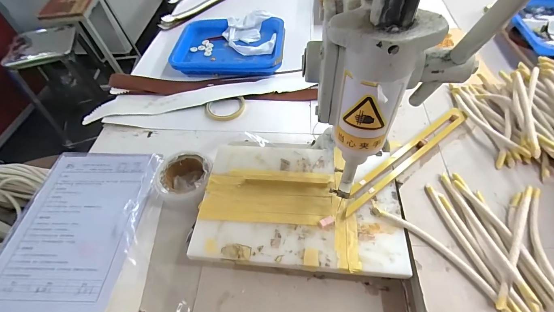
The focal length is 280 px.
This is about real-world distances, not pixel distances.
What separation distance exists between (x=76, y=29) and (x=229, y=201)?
1.376 meters

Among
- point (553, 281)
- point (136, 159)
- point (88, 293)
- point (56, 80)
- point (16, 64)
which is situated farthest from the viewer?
point (56, 80)

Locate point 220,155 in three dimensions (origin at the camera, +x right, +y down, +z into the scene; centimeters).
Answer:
(-9.9, 0.0, 48.6)

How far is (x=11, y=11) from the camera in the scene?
1.442 metres

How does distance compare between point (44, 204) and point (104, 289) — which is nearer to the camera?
point (104, 289)

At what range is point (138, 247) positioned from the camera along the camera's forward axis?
1.493 ft

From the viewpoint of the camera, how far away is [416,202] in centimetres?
41.6

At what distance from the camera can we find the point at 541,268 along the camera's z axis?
1.125 feet

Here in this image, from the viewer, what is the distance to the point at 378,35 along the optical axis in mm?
204

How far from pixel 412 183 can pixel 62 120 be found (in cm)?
184.3

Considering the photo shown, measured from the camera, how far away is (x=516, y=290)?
32.6 cm

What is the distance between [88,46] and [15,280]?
1.332 metres

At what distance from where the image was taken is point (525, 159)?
0.443 m

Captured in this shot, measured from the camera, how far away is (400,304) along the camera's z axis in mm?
391

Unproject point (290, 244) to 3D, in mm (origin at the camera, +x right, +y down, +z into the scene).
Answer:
(19, 123, 389)

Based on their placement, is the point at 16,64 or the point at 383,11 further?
the point at 16,64

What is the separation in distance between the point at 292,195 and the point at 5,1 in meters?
1.891

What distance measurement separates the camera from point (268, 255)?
1.252 ft

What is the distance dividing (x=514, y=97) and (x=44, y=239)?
82.8cm

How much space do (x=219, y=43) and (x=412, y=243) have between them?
2.188 feet

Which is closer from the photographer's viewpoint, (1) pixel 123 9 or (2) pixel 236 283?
(2) pixel 236 283

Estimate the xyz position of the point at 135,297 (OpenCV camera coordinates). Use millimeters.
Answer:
(-206, 207, 411)

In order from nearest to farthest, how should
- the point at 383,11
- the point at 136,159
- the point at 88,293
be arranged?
the point at 383,11
the point at 88,293
the point at 136,159
